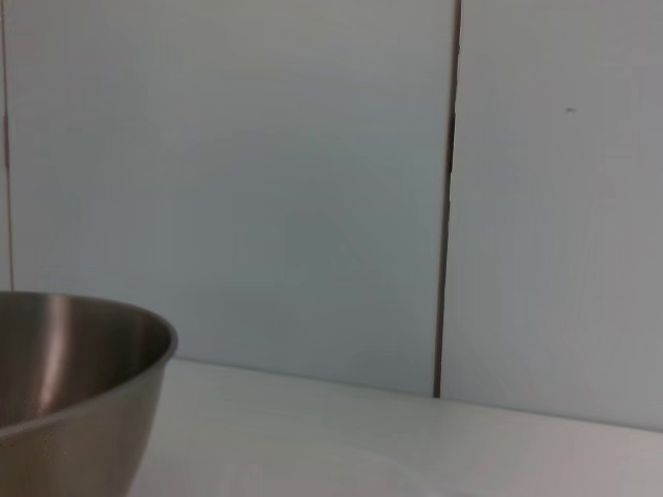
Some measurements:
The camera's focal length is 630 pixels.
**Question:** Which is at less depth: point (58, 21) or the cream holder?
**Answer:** I can't tell, because I don't see any cream holder.

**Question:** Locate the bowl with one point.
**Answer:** (61, 382)

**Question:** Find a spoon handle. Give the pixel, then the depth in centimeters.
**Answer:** I can't find the spoon handle in this picture.

